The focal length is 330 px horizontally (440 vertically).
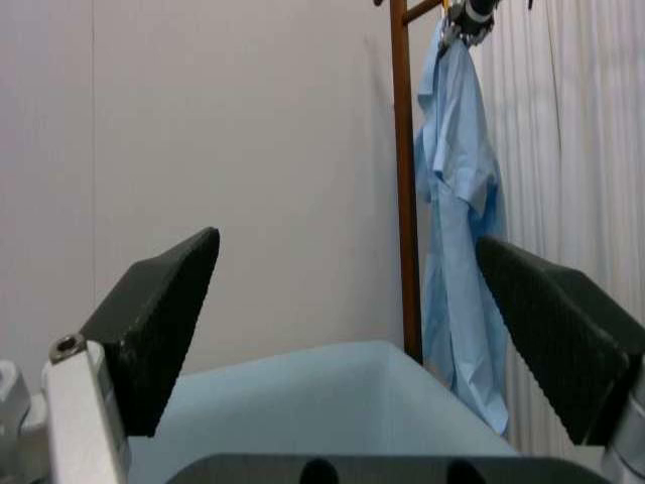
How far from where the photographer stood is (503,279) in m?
0.115

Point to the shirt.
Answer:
(459, 202)

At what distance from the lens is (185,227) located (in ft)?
2.218
